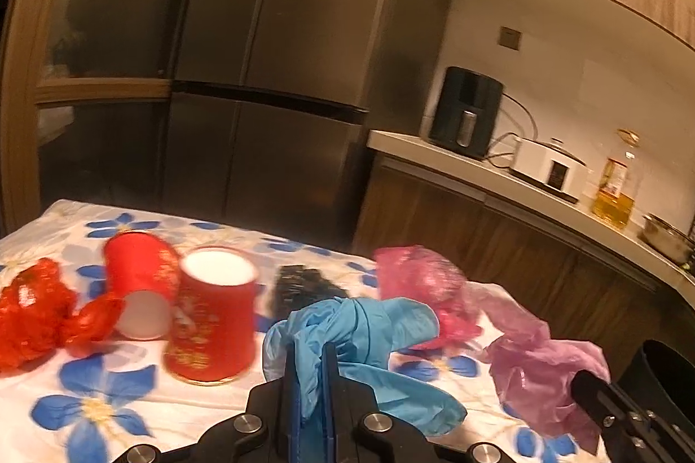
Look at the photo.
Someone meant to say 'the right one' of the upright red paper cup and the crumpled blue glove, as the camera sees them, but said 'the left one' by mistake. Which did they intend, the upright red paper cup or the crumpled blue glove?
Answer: the crumpled blue glove
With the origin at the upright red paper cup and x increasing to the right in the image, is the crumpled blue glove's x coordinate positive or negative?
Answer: positive
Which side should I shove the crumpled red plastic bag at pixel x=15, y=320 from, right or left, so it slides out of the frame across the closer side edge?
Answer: right
